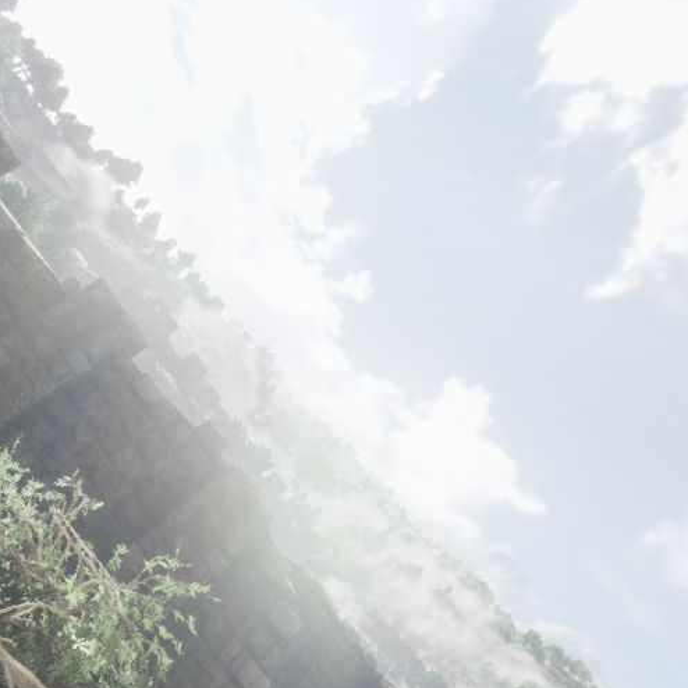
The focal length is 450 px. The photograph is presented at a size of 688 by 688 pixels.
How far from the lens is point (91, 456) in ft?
25.2

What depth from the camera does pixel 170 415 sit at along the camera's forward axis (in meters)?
8.24

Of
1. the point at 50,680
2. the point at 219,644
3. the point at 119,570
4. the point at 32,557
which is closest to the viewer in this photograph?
the point at 50,680

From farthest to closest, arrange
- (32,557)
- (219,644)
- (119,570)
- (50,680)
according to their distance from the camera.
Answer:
(219,644), (119,570), (32,557), (50,680)

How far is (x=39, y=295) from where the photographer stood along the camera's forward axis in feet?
26.4

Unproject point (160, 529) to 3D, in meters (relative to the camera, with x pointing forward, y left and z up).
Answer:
(7.41, 3.20, -3.20)

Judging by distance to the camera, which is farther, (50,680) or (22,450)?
(22,450)

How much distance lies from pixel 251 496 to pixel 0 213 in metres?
7.27

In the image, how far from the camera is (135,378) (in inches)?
322

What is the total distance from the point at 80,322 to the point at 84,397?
1389mm

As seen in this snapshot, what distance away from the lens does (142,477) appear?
7.86 m

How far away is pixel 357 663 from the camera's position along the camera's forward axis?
55.5ft

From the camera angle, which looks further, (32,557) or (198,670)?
(198,670)

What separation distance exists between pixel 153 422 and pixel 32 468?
6.98 feet

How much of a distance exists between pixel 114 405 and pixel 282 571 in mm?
4386

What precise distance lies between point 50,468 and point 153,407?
78.3 inches

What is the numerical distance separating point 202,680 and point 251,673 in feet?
2.74

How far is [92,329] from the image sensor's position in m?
7.81

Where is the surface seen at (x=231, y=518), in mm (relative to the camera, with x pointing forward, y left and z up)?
(7793, 2056, -3123)

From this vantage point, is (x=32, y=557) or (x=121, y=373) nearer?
(x=32, y=557)

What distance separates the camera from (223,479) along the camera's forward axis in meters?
7.89

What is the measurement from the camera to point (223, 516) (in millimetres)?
7762

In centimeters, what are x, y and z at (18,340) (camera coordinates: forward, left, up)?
(741, 578, 6)
